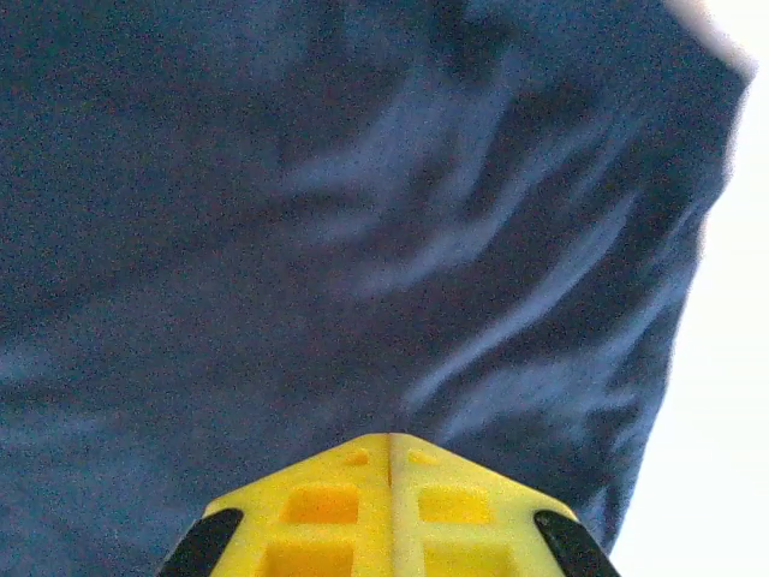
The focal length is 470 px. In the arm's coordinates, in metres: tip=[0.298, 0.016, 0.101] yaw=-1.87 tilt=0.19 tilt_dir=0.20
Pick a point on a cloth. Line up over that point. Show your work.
Cloth: pixel (300, 218)
Going straight down, the gripper lands at: (409, 309)
Offset right in the picture ≈ -0.041 m
Offset up in the picture ≈ 0.033 m
Picture right, in the arm's axes = (cos(yaw), sin(yaw)) = (cos(-1.87), sin(-1.87)) = (-0.295, -0.956)
Picture up, in the arm's axes = (-sin(yaw), cos(yaw)) = (0.956, -0.295)
Move = offset right × picture right + offset up × picture up = -0.041 × (-0.295, -0.956) + 0.033 × (0.956, -0.295) = (0.044, 0.029) m
Target = tip + move = (0.298, 0.016) + (0.044, 0.029) = (0.342, 0.045) m
Distance to move = √(0.044² + 0.029²) = 0.053 m
Already lined up (within 0.02 m)? 0.053 ≥ 0.02, so no
